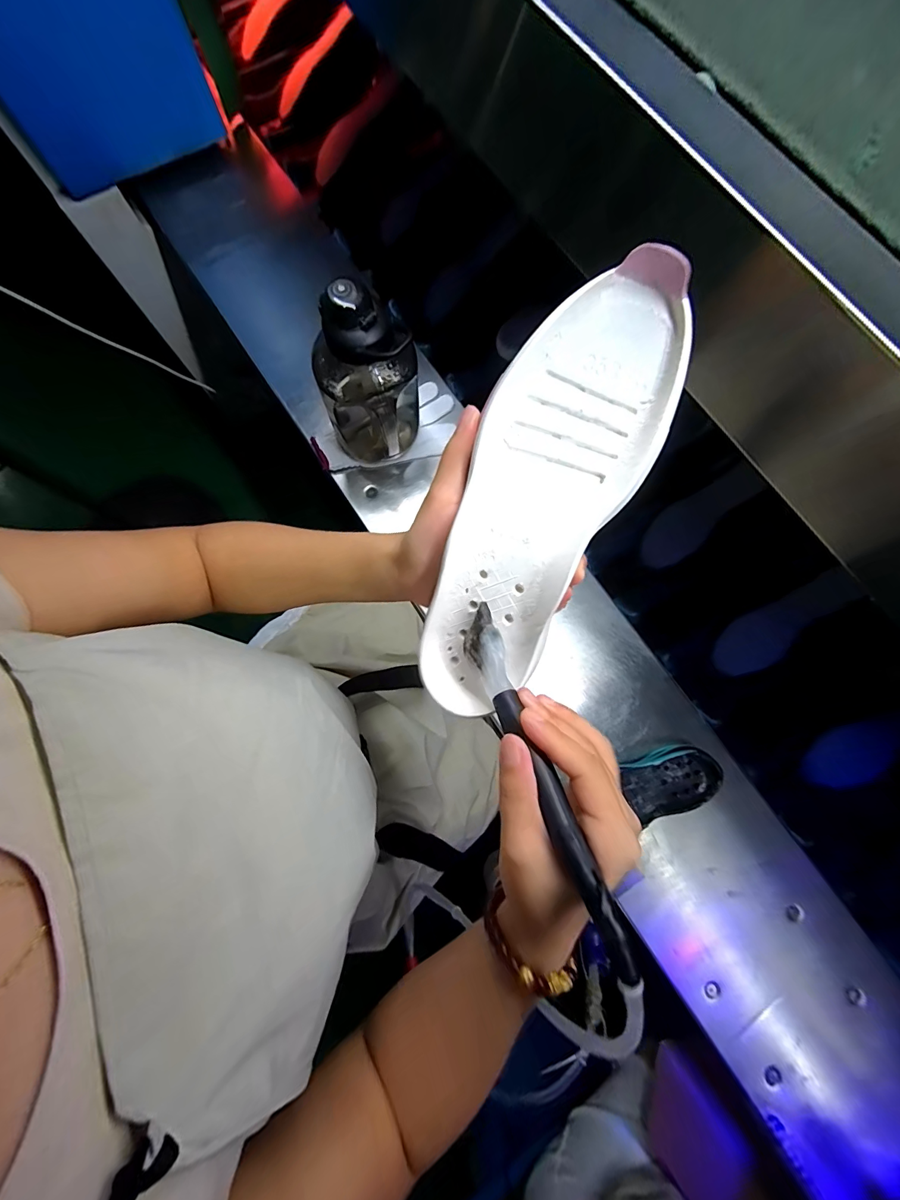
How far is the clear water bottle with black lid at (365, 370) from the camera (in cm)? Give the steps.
Edge pixels: (356, 279), (366, 465)
True span across the view ≈ 23.9 cm
Span in pixels = √((366 - 356)² + (465 - 279)²) = 186 px
Focal length ≈ 410 px
Depth = focal length × true span / span in pixels = 410 × 23.9 / 186 = 52.7 cm
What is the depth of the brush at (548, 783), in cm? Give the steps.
Edge pixels: (472, 620), (636, 986)
True span across the view ≈ 20.3 cm
Span in pixels = √((636 - 472)² + (986 - 620)²) = 401 px
Depth = focal length × true span / span in pixels = 410 × 20.3 / 401 = 20.8 cm
